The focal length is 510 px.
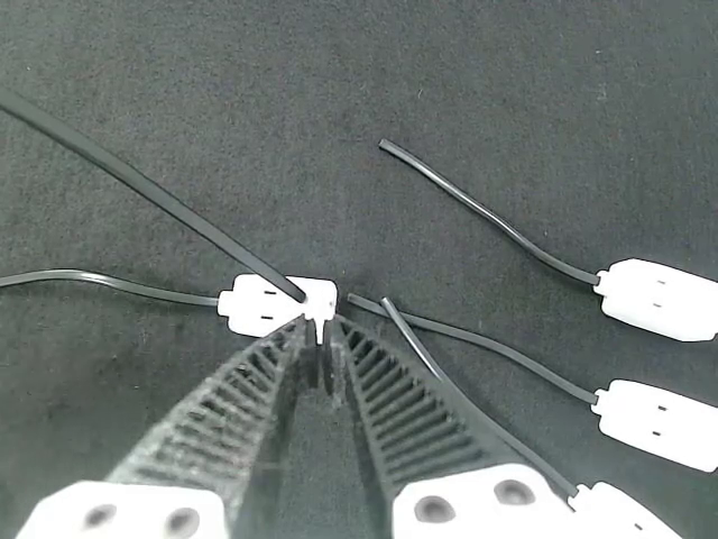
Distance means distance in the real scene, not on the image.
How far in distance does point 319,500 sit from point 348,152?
0.573 ft

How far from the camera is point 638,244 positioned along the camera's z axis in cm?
26.6

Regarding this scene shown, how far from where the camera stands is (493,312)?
258mm

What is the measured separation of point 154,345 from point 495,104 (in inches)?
8.62

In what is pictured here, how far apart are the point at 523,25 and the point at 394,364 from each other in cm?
25.1

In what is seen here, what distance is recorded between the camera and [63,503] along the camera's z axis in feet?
0.25

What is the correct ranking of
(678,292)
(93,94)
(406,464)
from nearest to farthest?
(406,464), (678,292), (93,94)

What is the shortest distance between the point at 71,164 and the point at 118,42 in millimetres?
74

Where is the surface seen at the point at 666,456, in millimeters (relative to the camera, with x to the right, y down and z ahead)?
(140, 87, 227)

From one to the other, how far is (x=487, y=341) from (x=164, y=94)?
21.4 cm

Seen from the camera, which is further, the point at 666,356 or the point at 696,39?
the point at 696,39

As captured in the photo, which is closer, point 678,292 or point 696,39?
point 678,292

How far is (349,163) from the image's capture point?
272 mm

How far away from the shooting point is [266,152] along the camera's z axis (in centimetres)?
27.2

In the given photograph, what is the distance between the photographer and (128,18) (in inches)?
11.25

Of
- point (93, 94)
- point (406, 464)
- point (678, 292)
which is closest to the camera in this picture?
point (406, 464)

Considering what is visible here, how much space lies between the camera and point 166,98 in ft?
0.91

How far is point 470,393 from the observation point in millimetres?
250

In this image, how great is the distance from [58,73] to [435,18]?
210mm

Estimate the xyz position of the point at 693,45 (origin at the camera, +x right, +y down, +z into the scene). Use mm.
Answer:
(194, -123, 288)

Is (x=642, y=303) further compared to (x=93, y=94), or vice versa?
(x=93, y=94)

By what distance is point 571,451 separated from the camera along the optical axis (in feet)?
0.81

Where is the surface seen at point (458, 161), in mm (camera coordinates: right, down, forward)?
(57, -54, 273)
